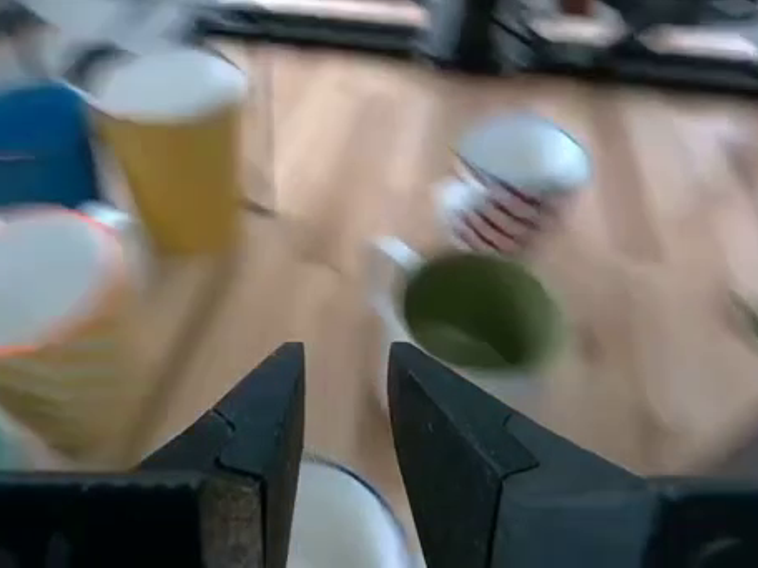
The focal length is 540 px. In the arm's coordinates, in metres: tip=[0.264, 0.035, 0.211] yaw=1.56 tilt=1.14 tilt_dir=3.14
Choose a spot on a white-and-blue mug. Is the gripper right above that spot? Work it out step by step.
White-and-blue mug: pixel (341, 519)
Spot straight below the gripper: below the image
Gap right in the image ≈ 0.003 m
Gap up in the image ≈ 0.018 m
Image right, in the arm's axes = (cos(yaw), sin(yaw)) = (cos(1.56), sin(1.56)) = (0.011, 1.000)
Image up, in the arm's axes = (-sin(yaw), cos(yaw)) = (-1.000, 0.011)
Move = gap right × image right + gap up × image up = 0.003 × (0.011, 1.000) + 0.018 × (-1.000, 0.011) = (-0.018, 0.003) m
New position = tip + move = (0.264, 0.035) + (-0.018, 0.003) = (0.246, 0.038) m
Length of the move = √((-0.018)² + 0.003²) = 0.018 m
Lined up (within 0.02 m)? 0.018 < 0.02, so yes
